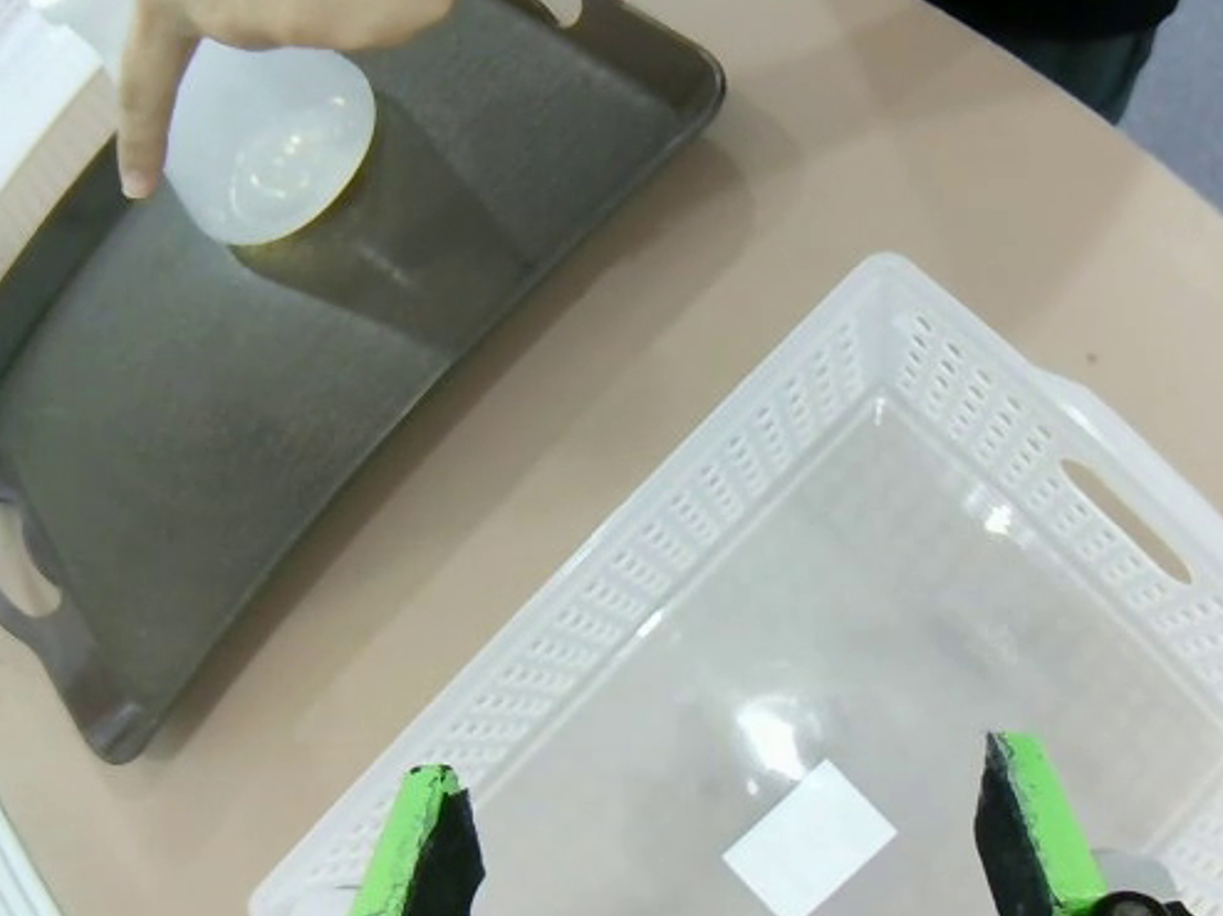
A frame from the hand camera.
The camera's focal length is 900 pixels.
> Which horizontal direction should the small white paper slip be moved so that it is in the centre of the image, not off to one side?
left
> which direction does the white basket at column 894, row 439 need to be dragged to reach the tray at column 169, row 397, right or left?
left
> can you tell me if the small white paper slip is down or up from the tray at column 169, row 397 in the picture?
down
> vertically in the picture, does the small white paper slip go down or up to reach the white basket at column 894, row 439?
up
